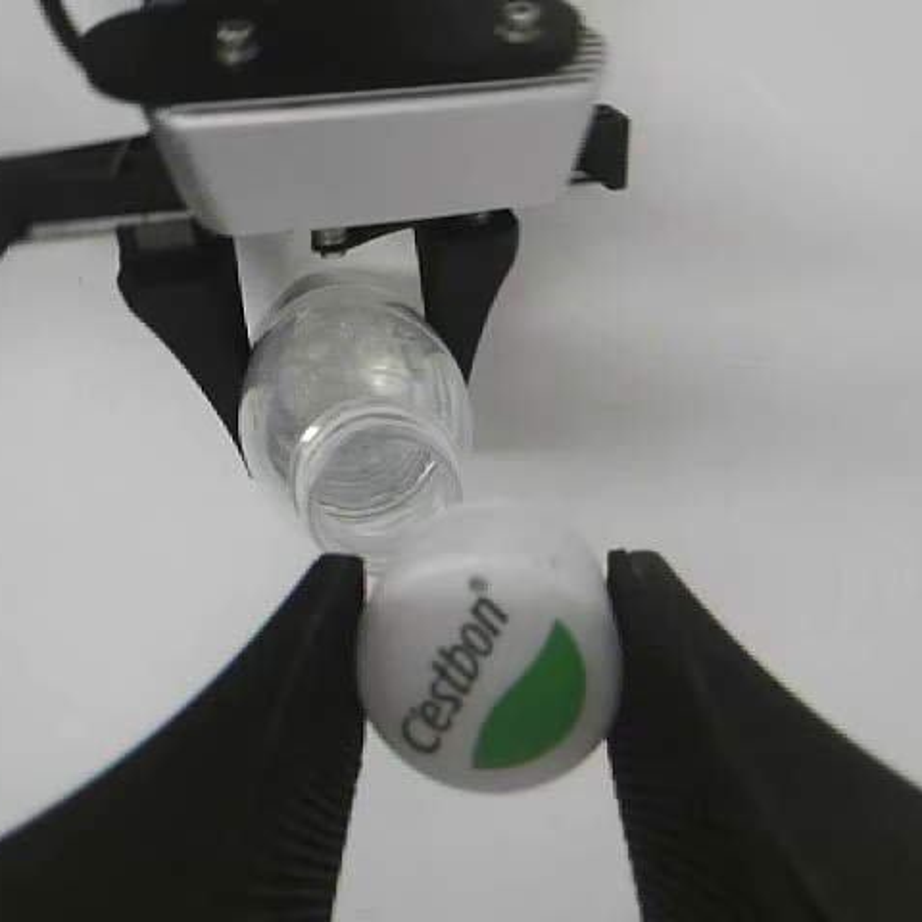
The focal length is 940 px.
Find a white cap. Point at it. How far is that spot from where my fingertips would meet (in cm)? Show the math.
Where the fingertips would meet: pixel (488, 623), depth ~ 12.1 cm
White cap: pixel (488, 663), depth ~ 10.5 cm
Forward = object depth - fingertip depth = 10.5 - 12.1 = -1.6 cm
Right of the fingertips ~ 0.0 cm
Down from the fingertips ~ 0.1 cm
Distance = sqrt(forward**2 + right**2 + down**2) = sqrt((-1.6)**2 + 0.0**2 + 0.1**2) = 1.6 cm
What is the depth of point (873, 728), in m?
0.396
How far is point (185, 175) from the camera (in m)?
0.145
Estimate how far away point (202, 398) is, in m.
0.319
